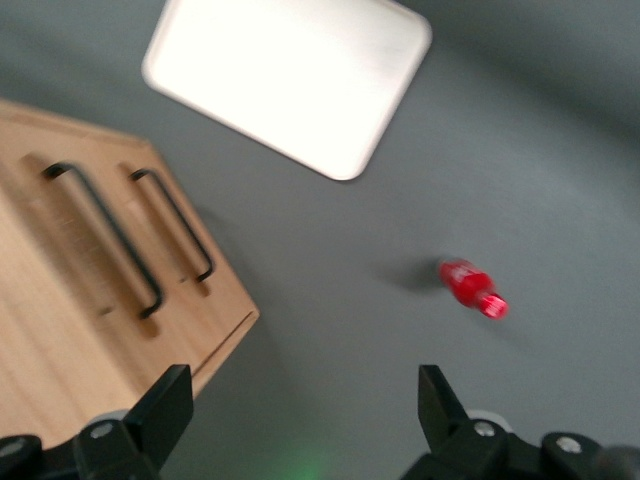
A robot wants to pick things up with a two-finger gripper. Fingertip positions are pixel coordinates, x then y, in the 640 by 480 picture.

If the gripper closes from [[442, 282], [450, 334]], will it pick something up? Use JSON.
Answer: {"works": false, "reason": "misses"}

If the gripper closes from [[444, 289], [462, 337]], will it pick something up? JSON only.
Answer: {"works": false, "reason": "misses"}

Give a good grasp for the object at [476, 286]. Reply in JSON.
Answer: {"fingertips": [[460, 309], [512, 292]]}

